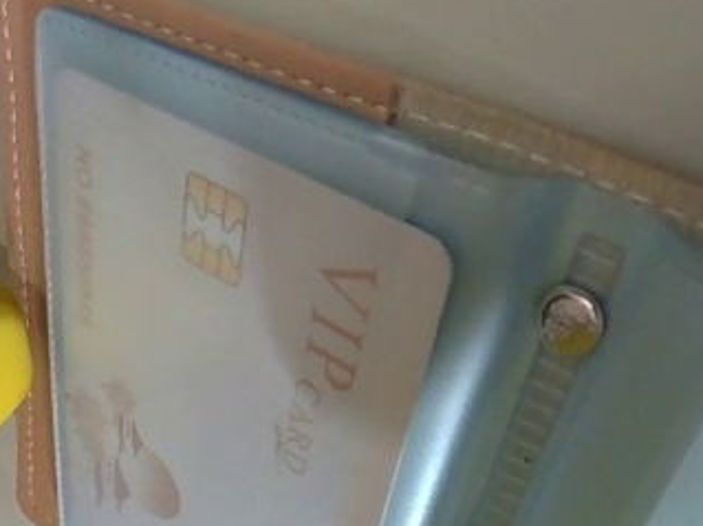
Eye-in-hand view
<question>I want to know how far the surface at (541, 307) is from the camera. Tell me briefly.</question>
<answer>I'd estimate 77 mm.</answer>
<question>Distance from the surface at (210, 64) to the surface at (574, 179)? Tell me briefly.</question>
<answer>The distance is about 39 mm.</answer>
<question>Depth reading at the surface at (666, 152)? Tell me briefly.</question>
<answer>73 mm or so.</answer>
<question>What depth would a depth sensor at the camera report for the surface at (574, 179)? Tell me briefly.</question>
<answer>Its depth is about 77 mm.</answer>
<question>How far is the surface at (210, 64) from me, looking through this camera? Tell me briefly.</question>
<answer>The depth is 90 mm.</answer>
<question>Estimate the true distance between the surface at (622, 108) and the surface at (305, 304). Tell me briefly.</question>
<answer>Around 36 mm.</answer>
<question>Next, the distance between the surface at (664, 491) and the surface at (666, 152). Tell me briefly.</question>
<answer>Roughly 29 mm.</answer>
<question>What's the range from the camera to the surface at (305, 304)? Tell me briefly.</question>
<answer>It's roughly 91 mm from the lens.</answer>
